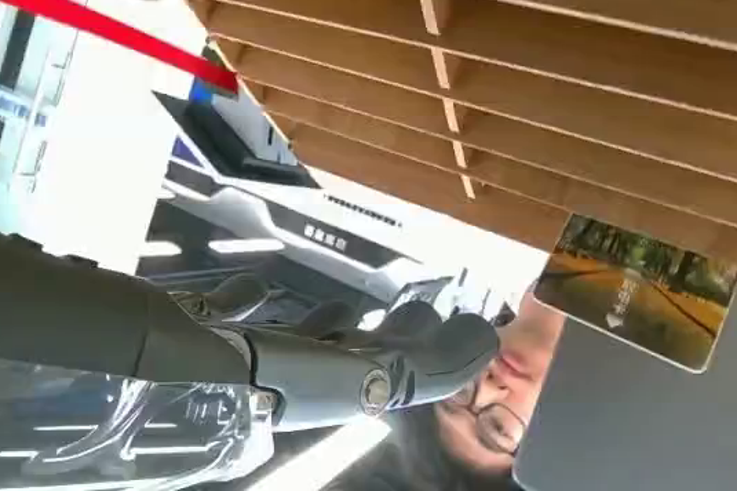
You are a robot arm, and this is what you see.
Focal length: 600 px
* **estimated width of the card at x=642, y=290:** 0.036 m
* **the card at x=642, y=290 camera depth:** 0.199 m
